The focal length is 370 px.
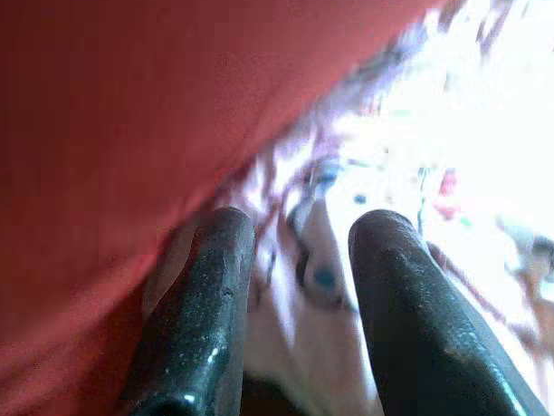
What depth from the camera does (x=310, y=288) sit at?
0.377m

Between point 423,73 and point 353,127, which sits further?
point 423,73

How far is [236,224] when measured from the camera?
0.093m

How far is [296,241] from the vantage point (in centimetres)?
40.1

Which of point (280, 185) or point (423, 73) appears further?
point (423, 73)

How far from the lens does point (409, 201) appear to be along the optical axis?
0.427 meters

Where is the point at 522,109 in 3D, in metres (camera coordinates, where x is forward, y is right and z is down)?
(0.555, 0.373, -0.150)

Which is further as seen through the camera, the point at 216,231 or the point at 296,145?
the point at 296,145

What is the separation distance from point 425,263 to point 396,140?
1.441ft

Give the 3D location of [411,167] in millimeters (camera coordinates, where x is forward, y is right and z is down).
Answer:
(460, 168, -51)

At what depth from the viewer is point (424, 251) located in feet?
0.256

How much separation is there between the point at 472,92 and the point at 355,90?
173 millimetres

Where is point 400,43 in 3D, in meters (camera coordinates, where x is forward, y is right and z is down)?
(0.652, 0.220, -0.294)

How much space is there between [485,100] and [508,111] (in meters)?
0.039

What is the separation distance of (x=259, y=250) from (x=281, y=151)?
0.152 m

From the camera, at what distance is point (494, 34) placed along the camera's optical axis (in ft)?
2.190

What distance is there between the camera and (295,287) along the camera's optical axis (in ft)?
1.255

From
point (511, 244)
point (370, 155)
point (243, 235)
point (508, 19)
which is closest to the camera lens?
point (243, 235)

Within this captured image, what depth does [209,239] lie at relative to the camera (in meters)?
0.081

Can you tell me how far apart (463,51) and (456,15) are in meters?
0.100

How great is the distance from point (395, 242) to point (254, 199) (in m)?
0.372

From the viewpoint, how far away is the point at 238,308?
67mm

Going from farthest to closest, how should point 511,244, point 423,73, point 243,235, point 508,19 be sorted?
point 508,19 → point 423,73 → point 511,244 → point 243,235
